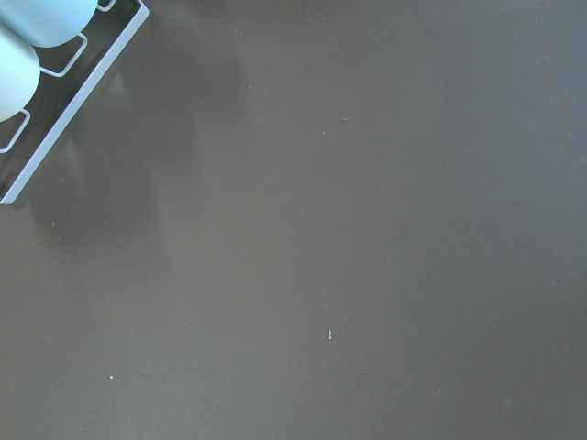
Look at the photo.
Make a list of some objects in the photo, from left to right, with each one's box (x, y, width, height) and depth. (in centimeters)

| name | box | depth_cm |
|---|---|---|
| light blue cup | [0, 0, 98, 48] | 30.6 |
| metal dish rack | [0, 0, 150, 204] | 40.1 |
| light blue cup | [0, 24, 41, 98] | 31.8 |

